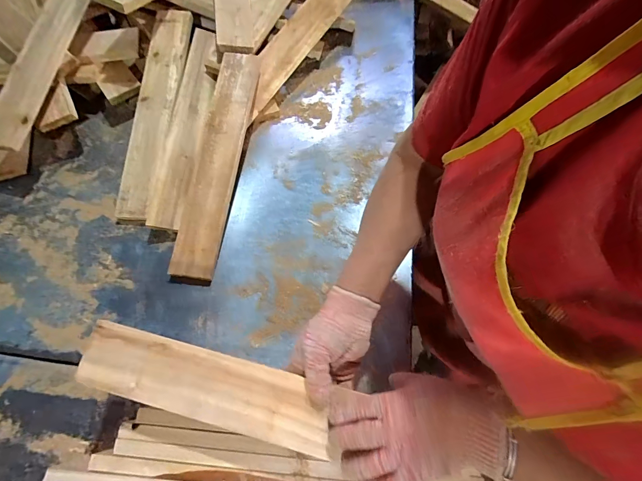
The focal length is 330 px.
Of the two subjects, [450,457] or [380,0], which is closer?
[450,457]

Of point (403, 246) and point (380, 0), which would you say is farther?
point (380, 0)

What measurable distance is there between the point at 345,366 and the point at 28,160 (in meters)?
0.864

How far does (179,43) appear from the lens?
0.784 m

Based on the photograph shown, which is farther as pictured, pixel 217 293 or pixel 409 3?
pixel 409 3

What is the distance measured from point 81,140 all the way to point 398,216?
2.686 ft

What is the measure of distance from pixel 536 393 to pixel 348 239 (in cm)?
44.8

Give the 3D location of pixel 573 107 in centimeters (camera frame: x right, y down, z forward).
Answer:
(13.9, -7.4, 18.0)

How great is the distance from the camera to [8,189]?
73.2 centimetres

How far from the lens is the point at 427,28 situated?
1712mm

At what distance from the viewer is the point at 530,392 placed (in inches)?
9.52

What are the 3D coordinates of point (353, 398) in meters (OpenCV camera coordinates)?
(0.038, 0.183, 0.379)

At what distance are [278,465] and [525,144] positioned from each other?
0.461m

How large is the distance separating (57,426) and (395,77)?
1.036m

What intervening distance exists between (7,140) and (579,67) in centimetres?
90.9

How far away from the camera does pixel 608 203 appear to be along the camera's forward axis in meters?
0.182

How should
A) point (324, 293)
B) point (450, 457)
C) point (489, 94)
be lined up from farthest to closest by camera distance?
point (324, 293) > point (450, 457) > point (489, 94)

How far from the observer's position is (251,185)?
0.728 metres

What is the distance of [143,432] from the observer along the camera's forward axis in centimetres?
45.2

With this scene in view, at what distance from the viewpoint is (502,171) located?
223 mm

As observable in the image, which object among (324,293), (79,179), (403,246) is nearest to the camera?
(403,246)

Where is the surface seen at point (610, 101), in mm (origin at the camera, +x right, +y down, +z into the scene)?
(148, -72, 167)

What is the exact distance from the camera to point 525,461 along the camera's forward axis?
0.304 metres
